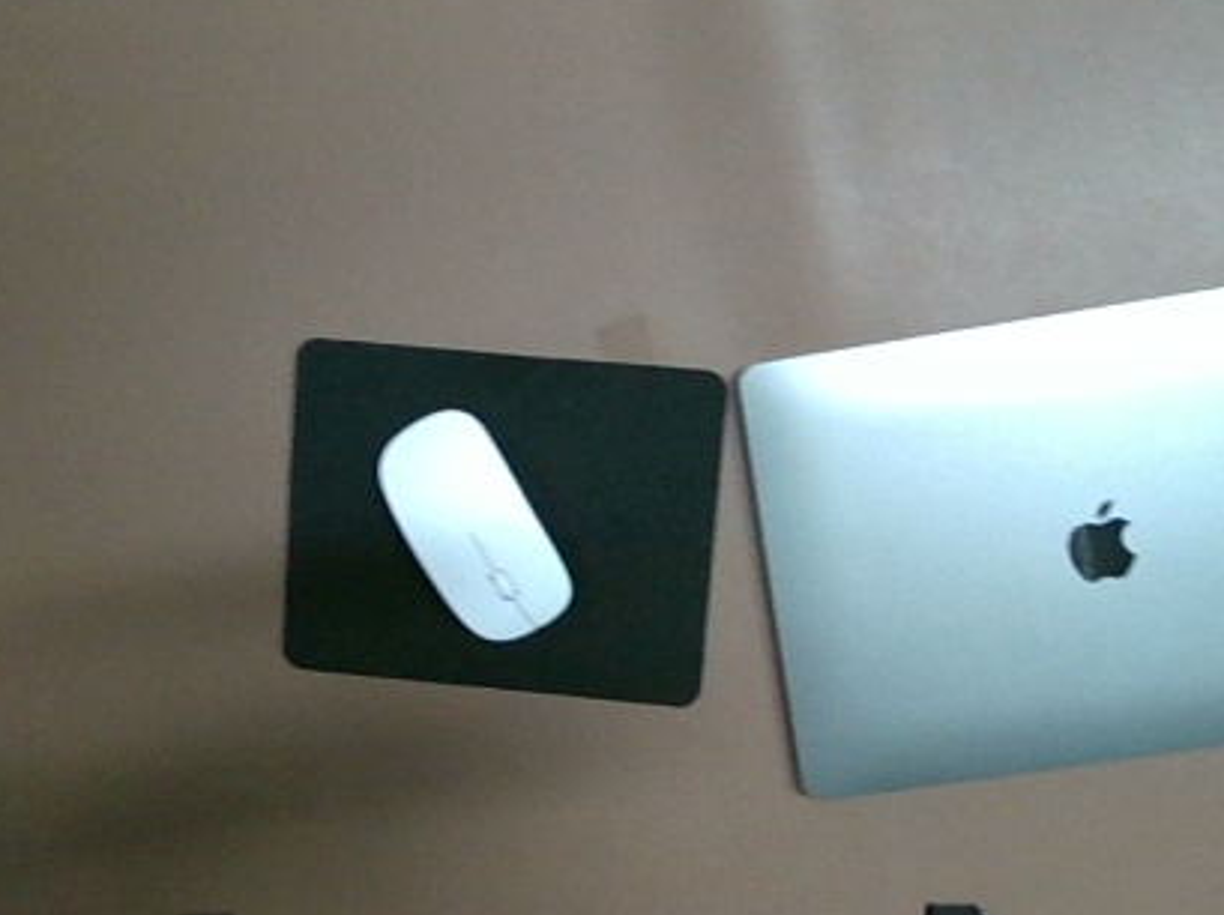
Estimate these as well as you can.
Confirm or deny: the white mouse is wider than 3.9in. (Y/N)

N

length the white mouse please
Give it in inches.

4.4

Please report the distance between the lens and the white mouse. Give it in inches.

20.9

Can you estimate how far the white mouse located at 462,512 is from the laptop located at 1120,530 in inches?

11.9

